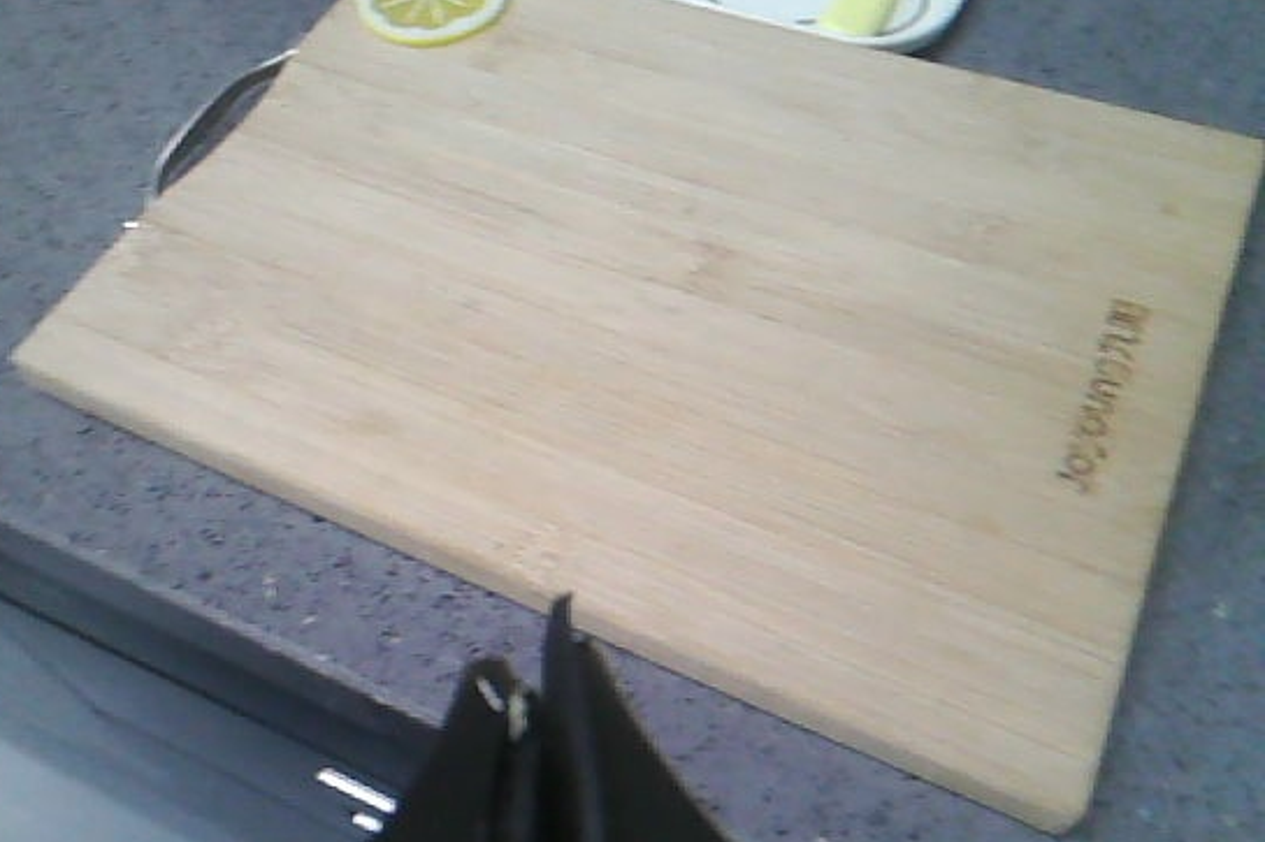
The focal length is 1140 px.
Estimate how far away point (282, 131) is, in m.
0.409
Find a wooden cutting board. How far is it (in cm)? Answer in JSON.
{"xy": [788, 346], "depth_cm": 34.0}
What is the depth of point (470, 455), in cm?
32.9
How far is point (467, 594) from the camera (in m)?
0.321
